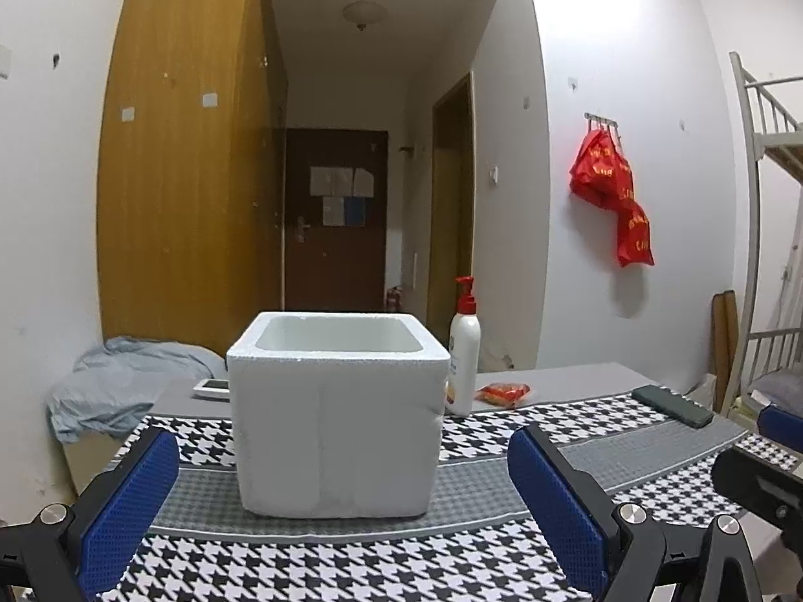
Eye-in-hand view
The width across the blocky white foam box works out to 0.17 m.
